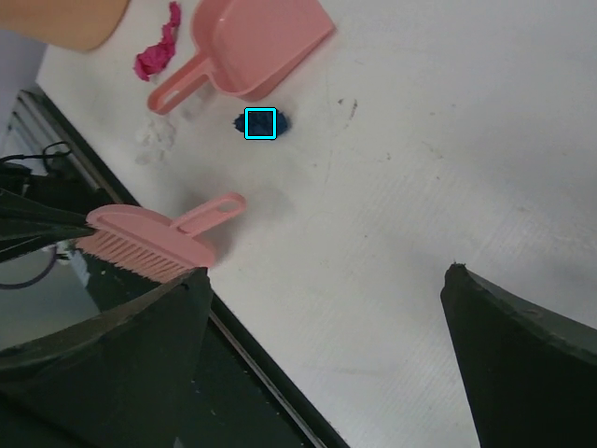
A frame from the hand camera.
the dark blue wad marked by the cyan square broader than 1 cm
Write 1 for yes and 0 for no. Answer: 1
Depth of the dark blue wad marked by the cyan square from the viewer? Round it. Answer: around 38 cm
